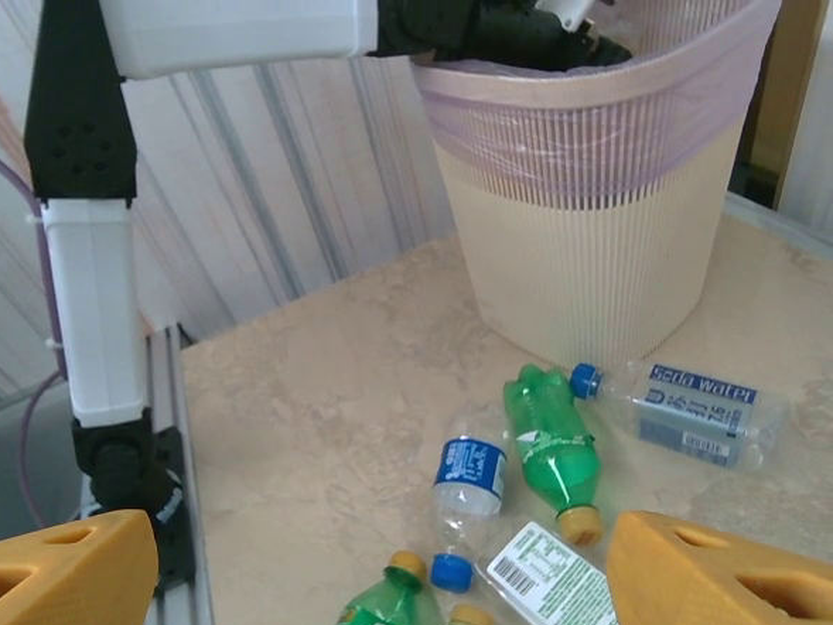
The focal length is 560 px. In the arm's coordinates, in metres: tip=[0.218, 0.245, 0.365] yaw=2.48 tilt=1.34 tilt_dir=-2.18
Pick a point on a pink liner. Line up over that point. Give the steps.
Pink liner: at (579, 135)
Spot straight below the gripper: below the image
Error right in the image: about 0.116 m
Error up in the image: about 0.325 m
Image right, in the arm's axes = (cos(yaw), sin(yaw)) = (cos(2.48), sin(2.48)) = (-0.789, 0.614)
Image up, in the arm's axes = (-sin(yaw), cos(yaw)) = (-0.614, -0.789)
Move = error right * image right + error up * image up = 0.116 * (-0.789, 0.614) + 0.325 * (-0.614, -0.789) = (-0.291, -0.185) m
Target = tip + move = (0.218, 0.245) + (-0.291, -0.185) = (-0.073, 0.060) m
Length of the move = sqrt((-0.291)^2 + (-0.185)^2) = 0.345 m
Already lined up (within 0.02 m)? 0.345 >= 0.02, so no
